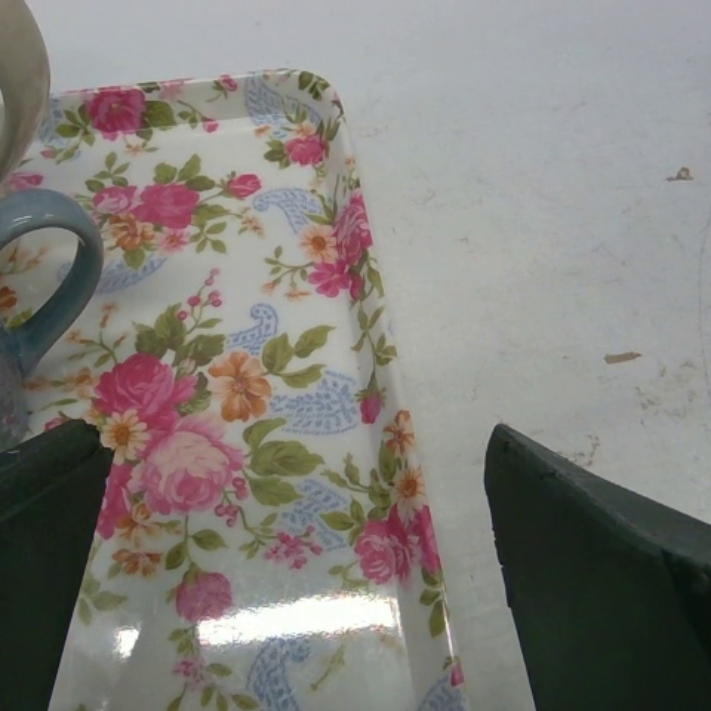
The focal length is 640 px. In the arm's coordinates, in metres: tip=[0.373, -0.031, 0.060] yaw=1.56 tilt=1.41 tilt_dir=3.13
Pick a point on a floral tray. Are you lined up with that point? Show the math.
Floral tray: pixel (264, 591)
Going straight down, the gripper lands at: (297, 502)
Offset right in the picture ≈ -0.010 m
Offset up in the picture ≈ -0.026 m
Picture right, in the arm's axes = (cos(yaw), sin(yaw)) = (cos(1.56), sin(1.56)) = (0.011, 1.000)
Picture up, in the arm's axes = (-sin(yaw), cos(yaw)) = (-1.000, 0.011)
Move = offset right · picture right + offset up · picture up = -0.010 · (0.011, 1.000) + (-0.026) · (-1.000, 0.011) = (0.026, -0.010) m
Goal = tip + move = (0.373, -0.031) + (0.026, -0.010) = (0.399, -0.041) m
Distance to move = √(0.026² + (-0.010)²) = 0.028 m
Lined up (within 0.02 m)? 0.028 ≥ 0.02, so no
